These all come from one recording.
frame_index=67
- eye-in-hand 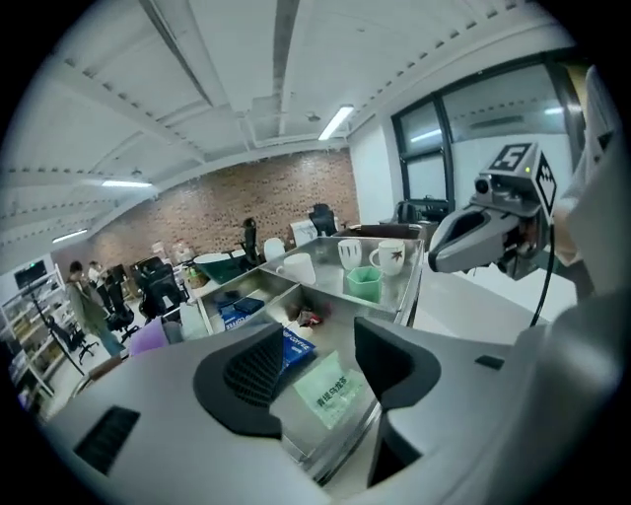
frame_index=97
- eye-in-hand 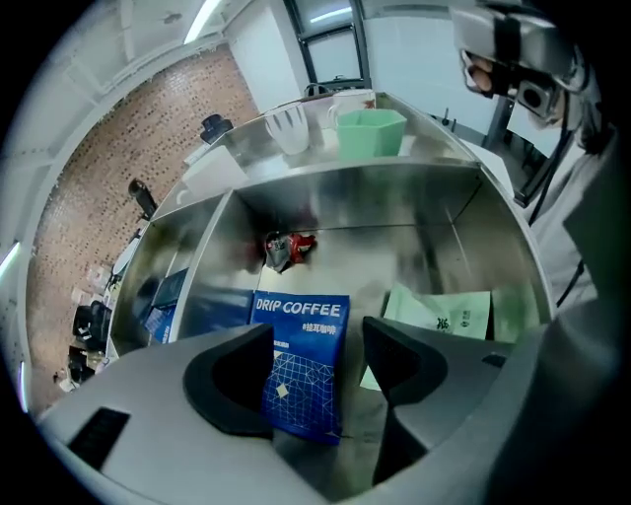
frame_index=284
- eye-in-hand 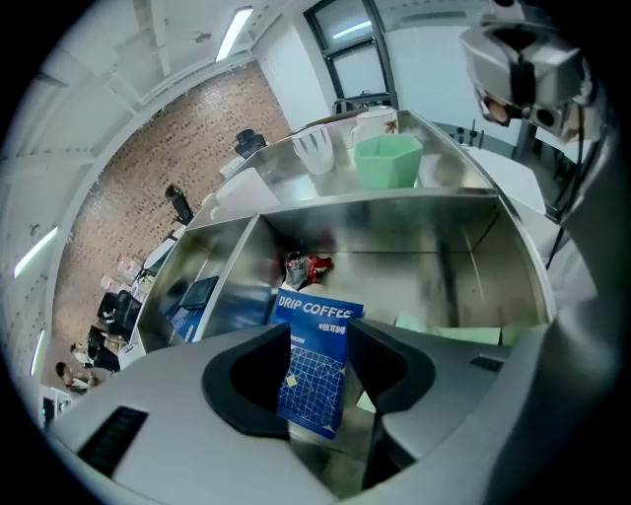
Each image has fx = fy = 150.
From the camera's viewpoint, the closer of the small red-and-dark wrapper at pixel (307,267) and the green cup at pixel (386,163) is the green cup.
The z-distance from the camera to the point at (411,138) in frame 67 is 2.0 m.
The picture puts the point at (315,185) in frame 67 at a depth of 3.4 m.
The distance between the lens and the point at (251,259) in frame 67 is 2.3 m.
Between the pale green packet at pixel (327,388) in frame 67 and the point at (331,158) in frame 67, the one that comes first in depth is the pale green packet at pixel (327,388) in frame 67.
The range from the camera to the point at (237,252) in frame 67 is 2.3 m.
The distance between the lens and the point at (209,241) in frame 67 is 3.0 m.
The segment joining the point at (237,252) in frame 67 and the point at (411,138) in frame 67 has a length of 3.7 m.
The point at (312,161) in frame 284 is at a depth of 0.3 m.
